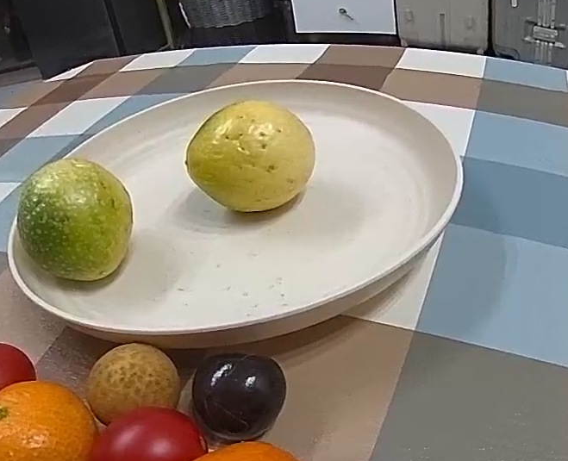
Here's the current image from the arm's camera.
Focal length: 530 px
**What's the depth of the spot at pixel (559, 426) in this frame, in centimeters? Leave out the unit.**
14.2

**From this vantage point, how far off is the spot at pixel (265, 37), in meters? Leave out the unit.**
2.478

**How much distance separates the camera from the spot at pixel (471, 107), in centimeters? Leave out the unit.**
33.6

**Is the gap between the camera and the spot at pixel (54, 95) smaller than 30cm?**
nope

